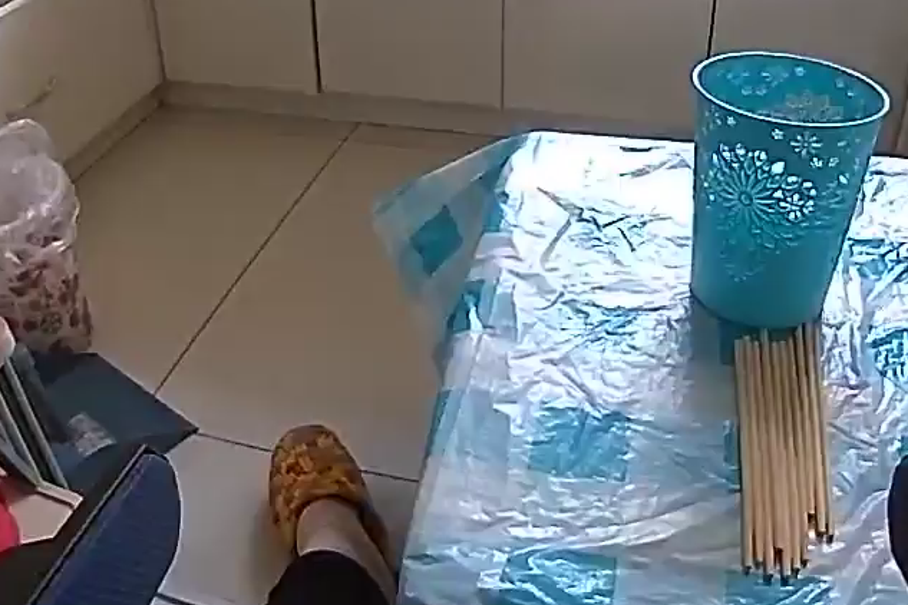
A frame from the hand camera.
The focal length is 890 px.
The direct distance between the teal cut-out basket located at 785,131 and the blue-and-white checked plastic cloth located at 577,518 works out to 0.25 meters.
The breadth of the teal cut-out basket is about 0.11 meters.
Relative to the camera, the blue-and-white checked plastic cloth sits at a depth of 0.45 meters.
